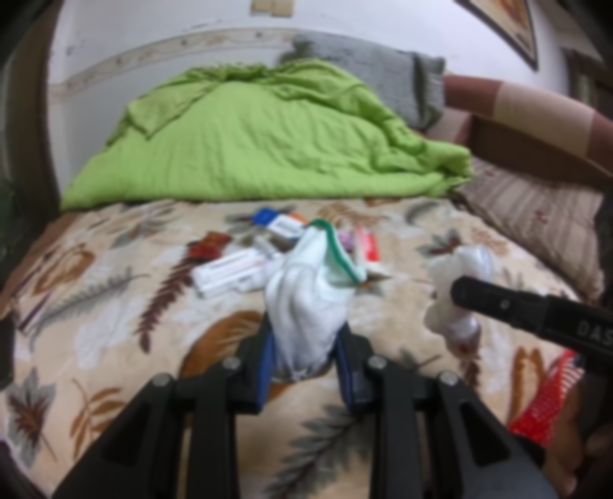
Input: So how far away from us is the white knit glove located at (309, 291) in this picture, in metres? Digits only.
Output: 0.106
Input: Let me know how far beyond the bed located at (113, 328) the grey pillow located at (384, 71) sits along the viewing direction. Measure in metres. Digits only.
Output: 0.503
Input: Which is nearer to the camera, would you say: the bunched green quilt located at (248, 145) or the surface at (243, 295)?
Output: surface at (243, 295)
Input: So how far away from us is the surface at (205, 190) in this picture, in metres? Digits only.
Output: 0.500
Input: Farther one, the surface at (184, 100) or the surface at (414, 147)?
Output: surface at (414, 147)
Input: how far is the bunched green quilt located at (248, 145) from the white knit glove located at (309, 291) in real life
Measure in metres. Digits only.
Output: 0.555
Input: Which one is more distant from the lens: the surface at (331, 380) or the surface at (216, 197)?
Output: surface at (216, 197)
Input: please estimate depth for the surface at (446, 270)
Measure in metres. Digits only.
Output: 0.134
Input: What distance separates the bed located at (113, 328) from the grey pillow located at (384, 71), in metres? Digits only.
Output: 1.076
